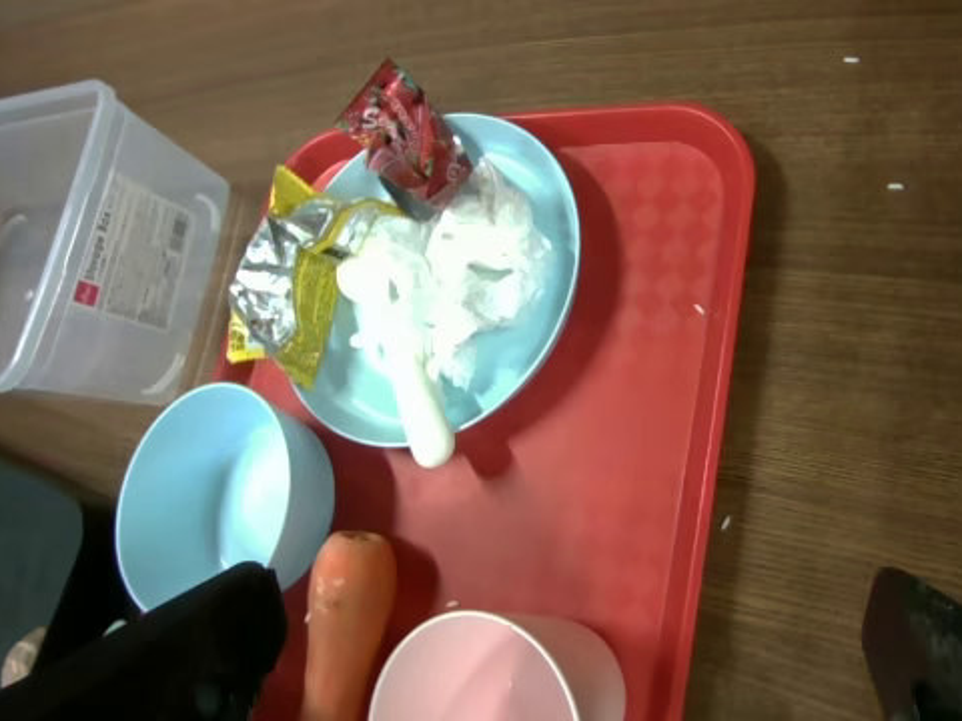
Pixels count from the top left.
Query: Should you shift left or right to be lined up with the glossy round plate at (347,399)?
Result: Confirmed: left.
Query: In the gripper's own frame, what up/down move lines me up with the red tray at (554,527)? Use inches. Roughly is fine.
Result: For the arm to point straight at the red tray at (554,527), its up/down shift in the end effector's frame is 5 inches down.
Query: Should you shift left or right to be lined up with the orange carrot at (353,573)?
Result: Left, I think.
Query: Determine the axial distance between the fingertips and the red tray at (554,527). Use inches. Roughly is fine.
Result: 7 inches along the approach axis.
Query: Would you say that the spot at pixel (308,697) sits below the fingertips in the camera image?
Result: Yes.
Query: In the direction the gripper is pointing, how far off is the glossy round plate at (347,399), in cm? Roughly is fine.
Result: That'd be 24 centimeters.
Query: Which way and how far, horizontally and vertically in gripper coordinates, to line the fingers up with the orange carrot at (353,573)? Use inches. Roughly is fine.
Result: To line the gripper up with the orange carrot at (353,573) in its own frame, it should move 4 inches to the left and 5 inches down.
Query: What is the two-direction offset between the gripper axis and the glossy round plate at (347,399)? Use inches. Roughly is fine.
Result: Go 5 inches to the left and 4 inches down.
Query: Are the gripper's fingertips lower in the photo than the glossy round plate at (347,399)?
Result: Yes.
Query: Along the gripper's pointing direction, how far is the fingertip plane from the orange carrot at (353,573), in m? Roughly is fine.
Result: 0.15 meters along the approach axis.
